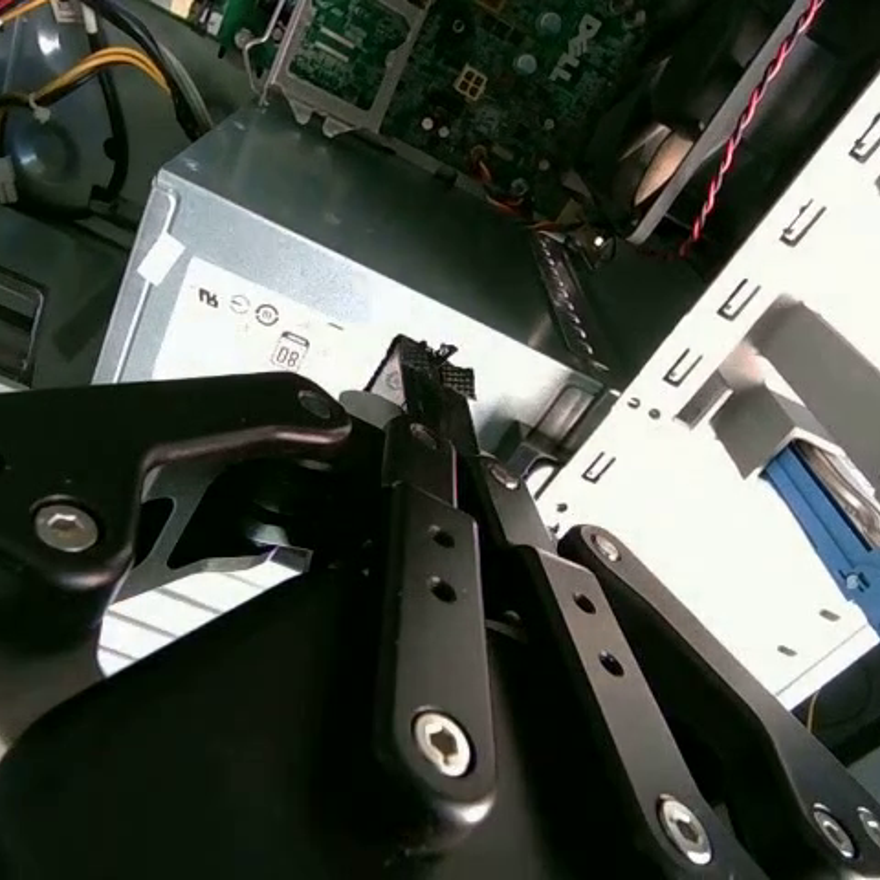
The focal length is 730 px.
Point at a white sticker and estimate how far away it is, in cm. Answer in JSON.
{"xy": [167, 248], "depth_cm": 19.9}
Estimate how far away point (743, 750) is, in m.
0.089
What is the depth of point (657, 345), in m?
0.193
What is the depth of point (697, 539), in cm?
44.6
